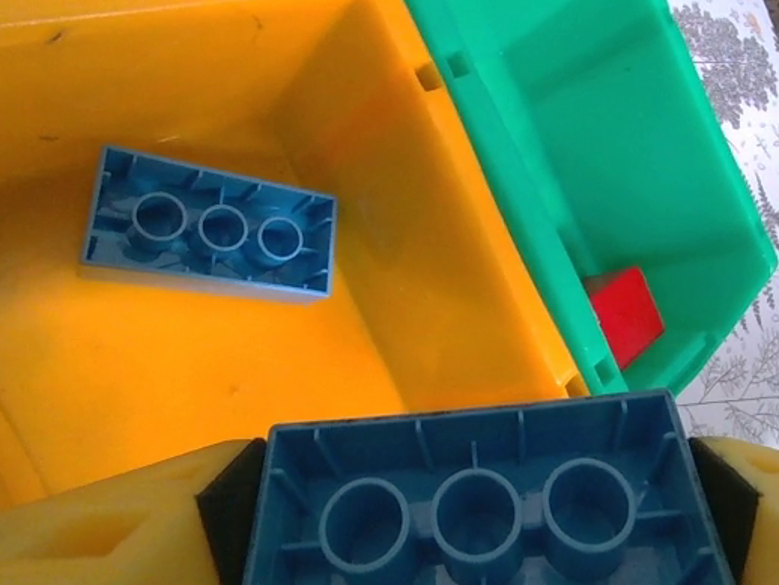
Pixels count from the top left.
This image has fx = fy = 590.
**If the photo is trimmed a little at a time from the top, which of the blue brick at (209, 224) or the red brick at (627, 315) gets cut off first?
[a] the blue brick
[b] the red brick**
[a] the blue brick

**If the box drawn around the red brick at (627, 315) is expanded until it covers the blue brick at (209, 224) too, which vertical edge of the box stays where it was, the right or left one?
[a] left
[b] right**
[b] right

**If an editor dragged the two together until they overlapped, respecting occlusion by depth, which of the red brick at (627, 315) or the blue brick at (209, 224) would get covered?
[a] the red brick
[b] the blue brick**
[a] the red brick

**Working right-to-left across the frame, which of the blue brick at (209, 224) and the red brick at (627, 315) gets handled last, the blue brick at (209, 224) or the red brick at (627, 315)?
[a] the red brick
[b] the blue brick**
[b] the blue brick

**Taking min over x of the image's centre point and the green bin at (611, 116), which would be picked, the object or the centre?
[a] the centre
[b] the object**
[a] the centre

